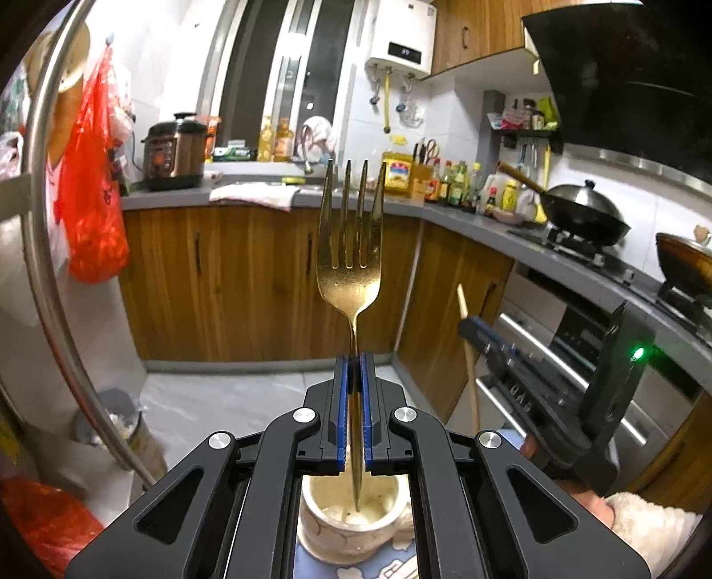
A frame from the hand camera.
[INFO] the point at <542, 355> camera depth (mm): 493
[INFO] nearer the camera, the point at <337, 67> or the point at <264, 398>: point at <264, 398>
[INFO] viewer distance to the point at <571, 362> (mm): 447
